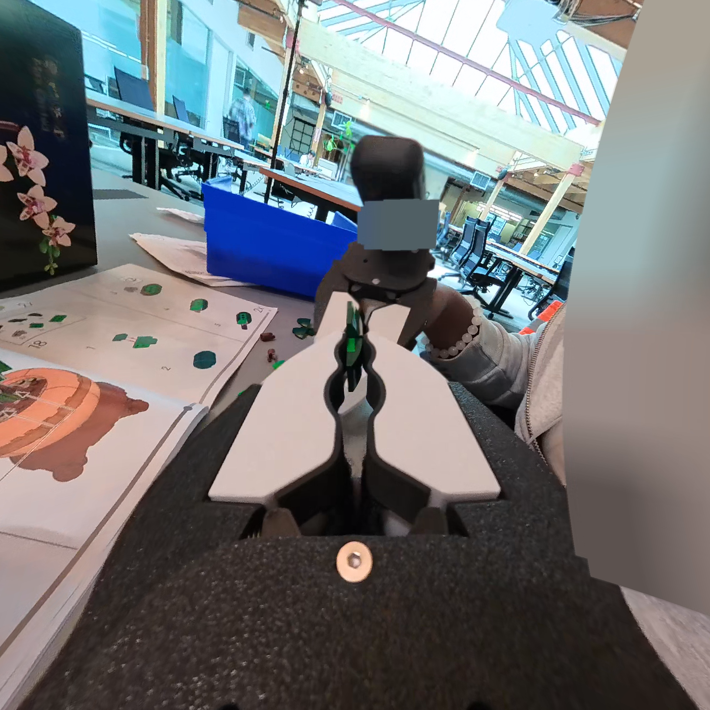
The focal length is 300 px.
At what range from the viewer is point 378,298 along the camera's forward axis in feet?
0.798

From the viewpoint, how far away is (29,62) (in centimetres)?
20.3

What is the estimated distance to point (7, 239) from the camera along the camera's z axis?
22.6 cm

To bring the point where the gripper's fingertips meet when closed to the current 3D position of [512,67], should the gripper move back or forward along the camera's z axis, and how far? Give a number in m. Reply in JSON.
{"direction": "forward", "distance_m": 4.716}

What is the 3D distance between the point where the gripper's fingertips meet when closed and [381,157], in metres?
0.108

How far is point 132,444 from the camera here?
15.8 cm

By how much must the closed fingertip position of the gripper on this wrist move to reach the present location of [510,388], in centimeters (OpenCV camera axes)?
(17.8, 4.7, 19.6)

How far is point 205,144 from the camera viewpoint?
120.73 inches

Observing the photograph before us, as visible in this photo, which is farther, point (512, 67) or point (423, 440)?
point (512, 67)

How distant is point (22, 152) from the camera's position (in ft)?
0.707

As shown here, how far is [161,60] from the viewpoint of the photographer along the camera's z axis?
3.372 meters

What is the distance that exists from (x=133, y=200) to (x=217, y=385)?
0.567 m

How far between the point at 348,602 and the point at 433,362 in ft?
1.015

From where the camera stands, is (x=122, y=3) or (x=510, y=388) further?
(x=122, y=3)

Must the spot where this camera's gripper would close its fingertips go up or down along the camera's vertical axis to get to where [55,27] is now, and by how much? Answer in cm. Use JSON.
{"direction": "up", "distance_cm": 22.3}

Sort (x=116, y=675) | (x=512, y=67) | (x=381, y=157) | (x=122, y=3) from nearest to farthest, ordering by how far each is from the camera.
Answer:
(x=116, y=675), (x=381, y=157), (x=122, y=3), (x=512, y=67)

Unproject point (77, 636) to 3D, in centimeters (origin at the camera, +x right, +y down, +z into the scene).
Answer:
(-4.2, 4.3, 4.5)

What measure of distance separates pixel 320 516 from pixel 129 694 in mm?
140

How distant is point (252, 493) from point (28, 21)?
0.341 m

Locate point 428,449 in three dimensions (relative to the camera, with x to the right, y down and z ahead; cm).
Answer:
(1.8, 2.3, 7.3)

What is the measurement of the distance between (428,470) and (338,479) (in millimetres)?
24

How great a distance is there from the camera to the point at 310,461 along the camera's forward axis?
71 millimetres

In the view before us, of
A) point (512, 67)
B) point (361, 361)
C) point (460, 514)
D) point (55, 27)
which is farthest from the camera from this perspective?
point (512, 67)

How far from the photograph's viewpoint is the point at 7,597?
4.13 inches

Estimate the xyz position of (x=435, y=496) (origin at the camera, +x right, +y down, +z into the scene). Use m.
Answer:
(0.017, 0.030, 0.063)

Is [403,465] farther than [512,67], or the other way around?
[512,67]
